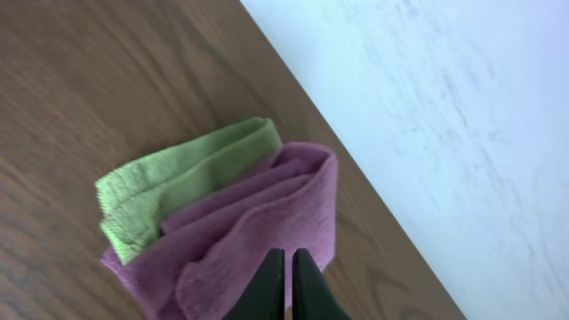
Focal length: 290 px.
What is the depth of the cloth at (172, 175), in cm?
23.1
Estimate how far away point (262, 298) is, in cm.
6.2
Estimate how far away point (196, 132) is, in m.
0.276
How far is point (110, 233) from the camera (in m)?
0.183
